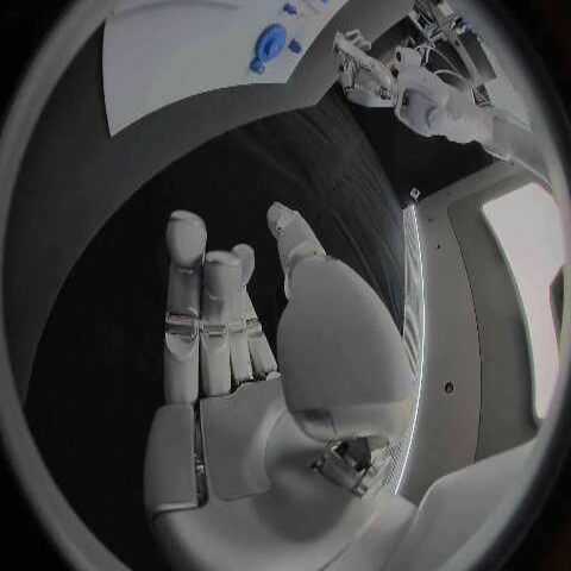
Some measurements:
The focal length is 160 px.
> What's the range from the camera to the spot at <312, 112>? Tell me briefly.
124.3 cm, roughly.
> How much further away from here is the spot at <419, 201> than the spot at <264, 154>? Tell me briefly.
Just about 151.1 cm.
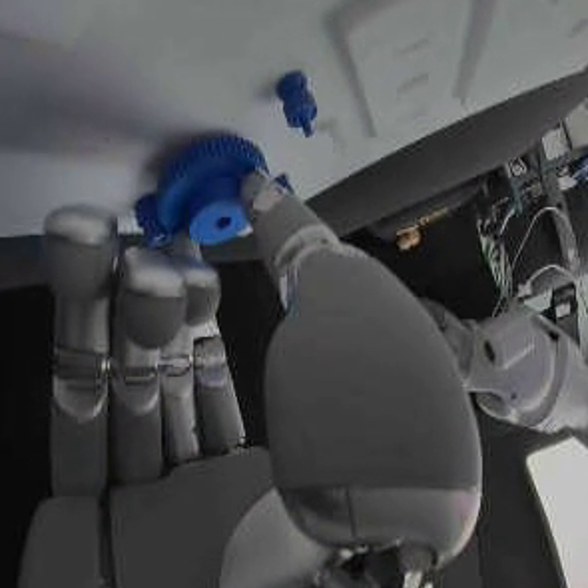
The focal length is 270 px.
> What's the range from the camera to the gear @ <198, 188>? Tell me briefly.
11.7 cm, roughly.
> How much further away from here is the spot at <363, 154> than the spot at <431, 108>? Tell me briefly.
Just about 4.8 cm.
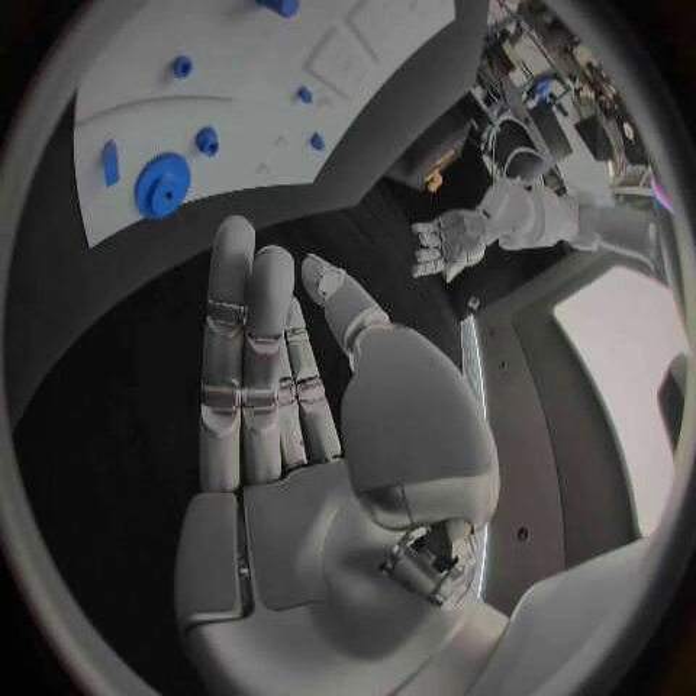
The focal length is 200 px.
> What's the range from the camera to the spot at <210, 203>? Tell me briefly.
20.6 cm, roughly.
